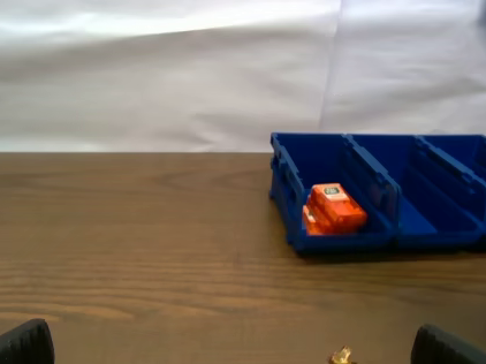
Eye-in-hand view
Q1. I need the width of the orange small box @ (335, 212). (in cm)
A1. 4

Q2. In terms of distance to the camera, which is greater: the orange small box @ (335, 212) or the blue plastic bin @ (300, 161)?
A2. blue plastic bin

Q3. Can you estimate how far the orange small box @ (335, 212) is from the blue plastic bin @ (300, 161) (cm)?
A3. 12

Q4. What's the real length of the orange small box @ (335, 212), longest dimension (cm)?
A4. 7

